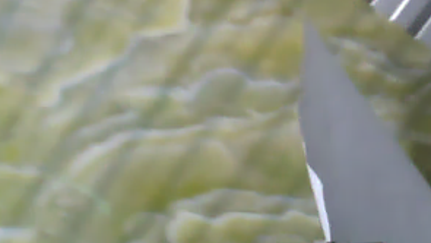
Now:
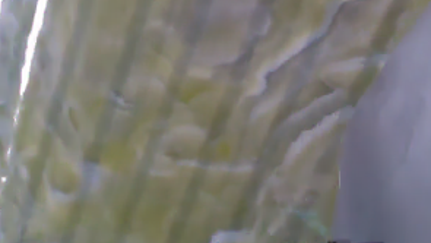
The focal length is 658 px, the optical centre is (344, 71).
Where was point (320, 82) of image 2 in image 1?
[114, 103]
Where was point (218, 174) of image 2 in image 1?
[0, 173]
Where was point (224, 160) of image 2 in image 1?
[8, 160]
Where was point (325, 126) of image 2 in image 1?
[113, 142]
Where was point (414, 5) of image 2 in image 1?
[208, 50]
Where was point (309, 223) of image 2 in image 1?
[85, 225]
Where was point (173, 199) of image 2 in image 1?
out of view
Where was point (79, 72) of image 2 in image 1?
out of view
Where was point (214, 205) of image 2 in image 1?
out of view
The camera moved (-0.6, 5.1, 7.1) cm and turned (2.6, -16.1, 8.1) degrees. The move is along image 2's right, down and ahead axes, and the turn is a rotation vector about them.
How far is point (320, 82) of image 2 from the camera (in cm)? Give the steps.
In image 1: (114, 103)
Lens distortion: small
Without the rotation = (114, 103) rotated by (-2.6, 16.1, -8.1) degrees = (315, 148)
Disparity in y = 148 - 82 = 66 px
Pixels from centre = 148 - 71 = 77 px
Depth = (focal length * move down - pixels from centre * move ahead) / disparity = (658 * 5.1 - 77 * 7.1) / 66 = (3355.8 - 546.7) / 66 = 2809.1 / 66 = 42.6 cm
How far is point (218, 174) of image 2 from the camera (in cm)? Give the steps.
In image 1: (0, 173)
Lens distortion: small
Without the rotation = (0, 173) rotated by (-2.6, 16.1, -8.1) degrees = (225, 224)
Disparity in y = 224 - 174 = 50 px
Pixels from centre = 224 - 71 = 153 px
Depth = (focal length * move down - pixels from centre * move ahead) / disparity = (658 * 5.1 - 153 * 7.1) / 50 = (3355.8 - 1086.3) / 50 = 2269.5 / 50 = 45.4 cm
